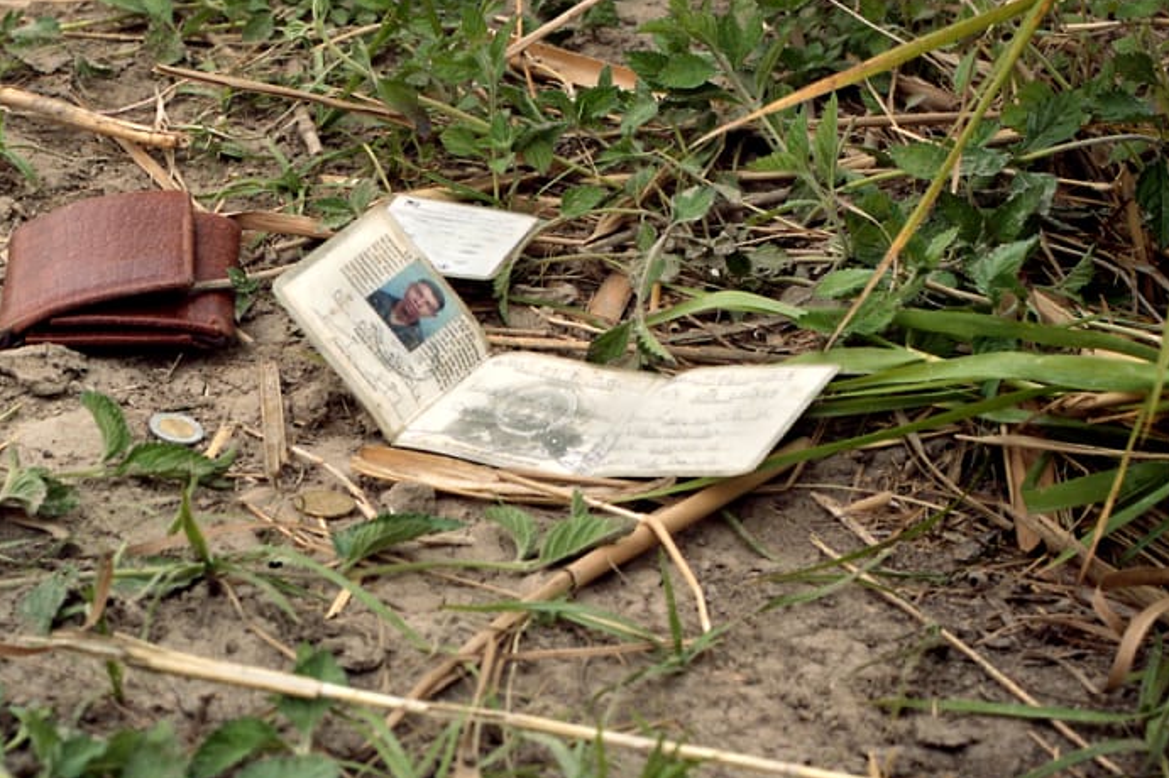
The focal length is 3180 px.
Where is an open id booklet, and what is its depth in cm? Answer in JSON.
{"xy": [520, 389], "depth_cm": 133.6}
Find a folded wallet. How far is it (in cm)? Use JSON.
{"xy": [120, 276], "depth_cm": 136.2}
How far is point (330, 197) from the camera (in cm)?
145.1
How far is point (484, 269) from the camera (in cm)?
138.4
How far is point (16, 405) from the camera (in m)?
1.336
